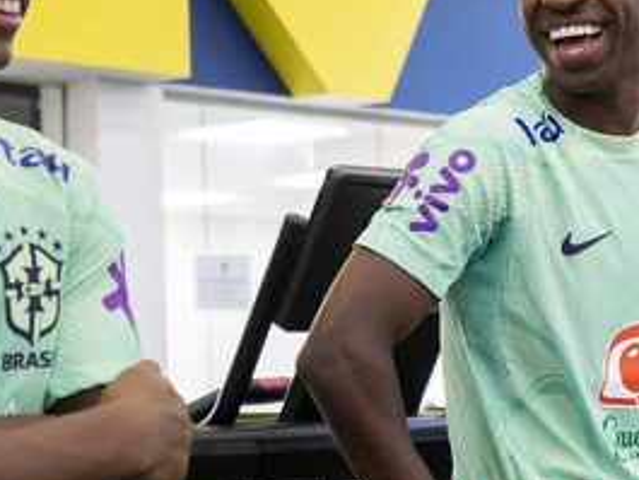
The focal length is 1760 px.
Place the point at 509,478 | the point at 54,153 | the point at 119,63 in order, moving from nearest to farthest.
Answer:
1. the point at 54,153
2. the point at 509,478
3. the point at 119,63

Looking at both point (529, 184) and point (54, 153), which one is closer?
point (54, 153)

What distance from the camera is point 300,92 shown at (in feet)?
22.2

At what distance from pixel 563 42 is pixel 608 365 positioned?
443 mm

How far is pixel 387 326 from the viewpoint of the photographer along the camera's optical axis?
216 cm

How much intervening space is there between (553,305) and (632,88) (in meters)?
0.36

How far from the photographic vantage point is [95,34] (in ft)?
19.4

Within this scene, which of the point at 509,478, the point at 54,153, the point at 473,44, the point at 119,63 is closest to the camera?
the point at 54,153

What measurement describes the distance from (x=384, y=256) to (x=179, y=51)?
4123 mm

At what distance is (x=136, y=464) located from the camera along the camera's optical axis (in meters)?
1.70

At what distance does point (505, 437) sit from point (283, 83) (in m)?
4.61

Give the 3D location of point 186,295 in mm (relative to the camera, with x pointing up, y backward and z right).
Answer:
(-210, -6695, -502)

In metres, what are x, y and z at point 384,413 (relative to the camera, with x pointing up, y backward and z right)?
(-0.21, -2.14, 0.08)

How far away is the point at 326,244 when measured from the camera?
2.79m

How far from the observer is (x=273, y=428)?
2.86m

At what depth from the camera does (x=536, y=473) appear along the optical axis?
224 cm

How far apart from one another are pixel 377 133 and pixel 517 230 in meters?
5.17

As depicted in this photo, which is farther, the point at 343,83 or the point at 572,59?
the point at 343,83

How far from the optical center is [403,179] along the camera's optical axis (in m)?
2.26

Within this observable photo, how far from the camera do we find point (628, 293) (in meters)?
2.31

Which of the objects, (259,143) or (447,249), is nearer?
(447,249)

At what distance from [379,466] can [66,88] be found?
4.33 m

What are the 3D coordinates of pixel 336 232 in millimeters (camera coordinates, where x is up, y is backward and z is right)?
(11, -2771, 27)
